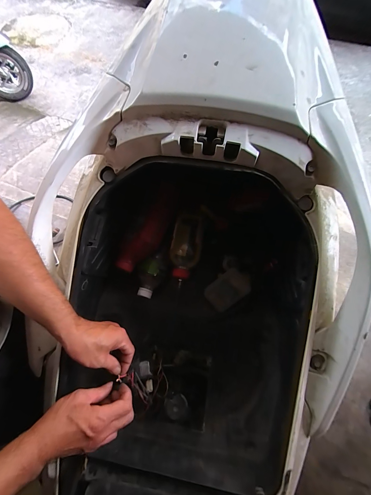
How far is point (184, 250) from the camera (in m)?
0.52
